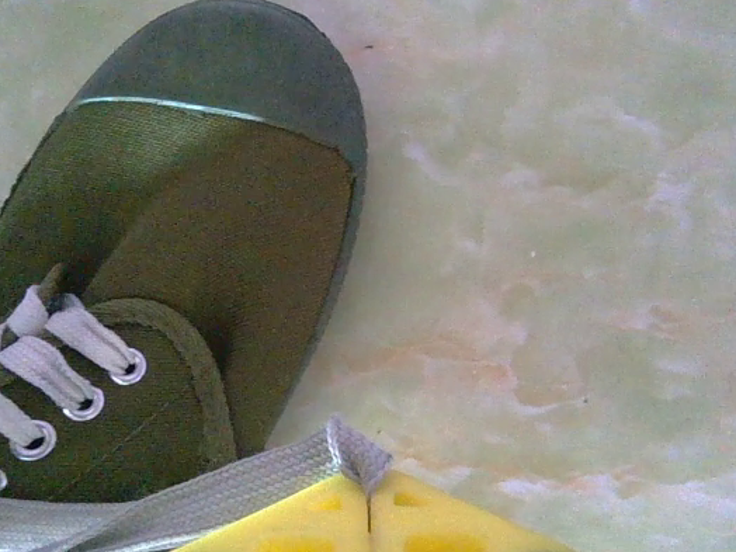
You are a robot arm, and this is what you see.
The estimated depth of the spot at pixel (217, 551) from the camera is 66 mm.
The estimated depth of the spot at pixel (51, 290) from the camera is 128 mm.
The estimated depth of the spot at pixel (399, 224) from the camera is 179 mm.
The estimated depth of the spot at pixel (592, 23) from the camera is 182 mm.
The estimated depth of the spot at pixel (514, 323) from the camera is 172 mm.
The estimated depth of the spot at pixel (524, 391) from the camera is 169 mm.
